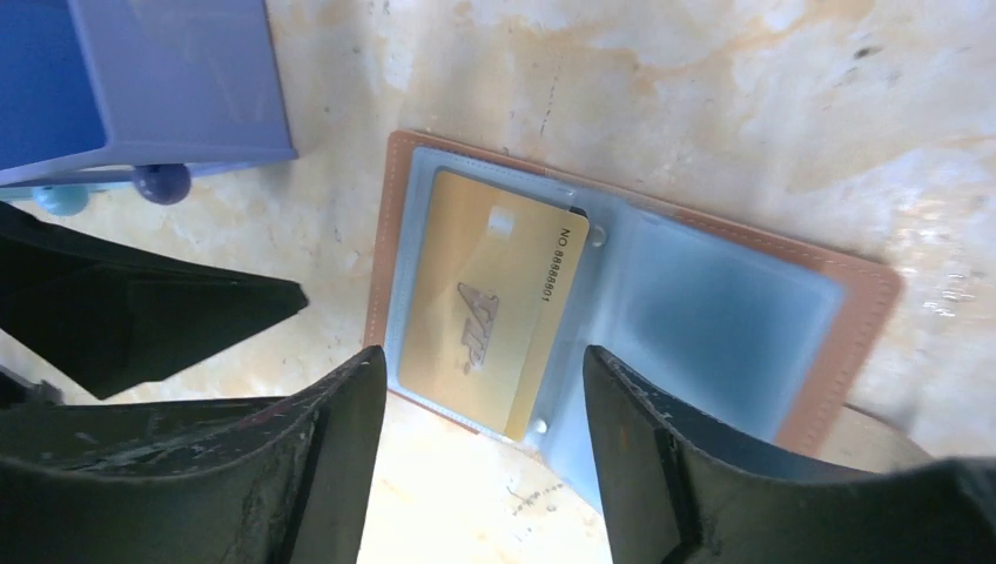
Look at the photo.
Kindly provide the distance between the gold card at column 503, row 246 and the brown card holder at column 869, row 282. Report lengths in inches. No need to be exact. Number only.
4
Can I get the width of the gold card at column 503, row 246, in inches? No need to be exact. Number only.
2
